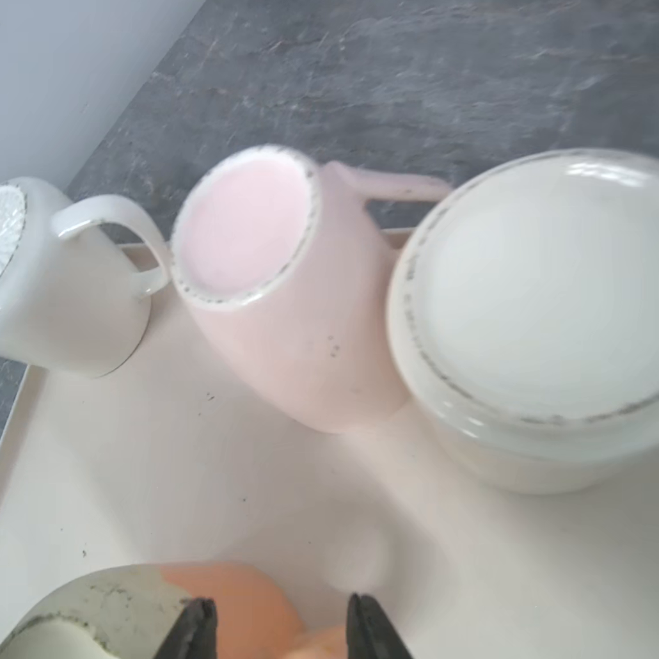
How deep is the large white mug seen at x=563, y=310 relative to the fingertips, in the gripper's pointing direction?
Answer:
3.6 centimetres
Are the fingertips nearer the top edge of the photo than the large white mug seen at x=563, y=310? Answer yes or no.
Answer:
no
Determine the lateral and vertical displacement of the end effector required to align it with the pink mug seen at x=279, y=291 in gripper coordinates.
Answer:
0.1 centimetres to the right, 5.2 centimetres up
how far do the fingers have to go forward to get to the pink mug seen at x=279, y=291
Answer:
5.6 centimetres
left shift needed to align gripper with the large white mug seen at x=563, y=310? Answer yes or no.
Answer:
no
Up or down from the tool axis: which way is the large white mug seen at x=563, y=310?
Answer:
up
